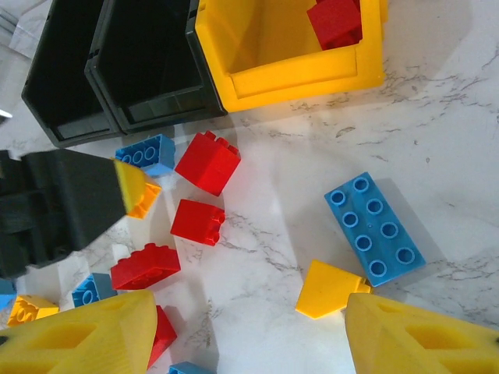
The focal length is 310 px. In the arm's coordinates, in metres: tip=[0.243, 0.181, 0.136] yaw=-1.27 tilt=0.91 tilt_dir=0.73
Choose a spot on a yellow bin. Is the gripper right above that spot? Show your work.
Yellow bin: pixel (245, 60)
Going straight down, the gripper lands at: (331, 309)
Offset right in the picture ~ -0.056 m
Offset up in the picture ~ 0.201 m
Picture right, in the arm's axes = (cos(yaw), sin(yaw)) = (cos(-1.27), sin(-1.27)) = (0.296, -0.955)
Picture up, in the arm's axes = (-sin(yaw), cos(yaw)) = (0.955, 0.296)
Move = offset right * picture right + offset up * picture up = -0.056 * (0.296, -0.955) + 0.201 * (0.955, 0.296) = (0.175, 0.113) m
New position = tip + move = (0.243, 0.181) + (0.175, 0.113) = (0.418, 0.294) m
Length of the move = sqrt(0.175**2 + 0.113**2) = 0.208 m
Lined up (within 0.02 m)? 0.208 >= 0.02, so no
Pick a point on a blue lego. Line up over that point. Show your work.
Blue lego: pixel (387, 252)
Going straight down, the gripper lands at: (331, 309)
Offset right in the picture ~ 0.031 m
Offset up in the picture ~ 0.030 m
Picture right, in the arm's axes = (cos(yaw), sin(yaw)) = (cos(-1.27), sin(-1.27)) = (0.296, -0.955)
Picture up, in the arm's axes = (-sin(yaw), cos(yaw)) = (0.955, 0.296)
Move = offset right * picture right + offset up * picture up = 0.031 * (0.296, -0.955) + 0.030 * (0.955, 0.296) = (0.038, -0.021) m
New position = tip + move = (0.243, 0.181) + (0.038, -0.021) = (0.281, 0.160) m
Length of the move = sqrt(0.038**2 + (-0.021)**2) = 0.043 m
Lined up already (within 0.02 m)? 0.043 >= 0.02, so no
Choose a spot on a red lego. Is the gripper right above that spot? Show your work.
Red lego: pixel (210, 160)
Going straight down, the gripper lands at: (331, 309)
Offset right in the picture ~ -0.084 m
Offset up in the picture ~ 0.109 m
Picture right, in the arm's axes = (cos(yaw), sin(yaw)) = (cos(-1.27), sin(-1.27)) = (0.296, -0.955)
Picture up, in the arm's axes = (-sin(yaw), cos(yaw)) = (0.955, 0.296)
Move = offset right * picture right + offset up * picture up = -0.084 * (0.296, -0.955) + 0.109 * (0.955, 0.296) = (0.079, 0.112) m
New position = tip + move = (0.243, 0.181) + (0.079, 0.112) = (0.322, 0.293) m
Length of the move = sqrt(0.079**2 + 0.112**2) = 0.137 m
Lined up (within 0.02 m)? 0.137 >= 0.02, so no
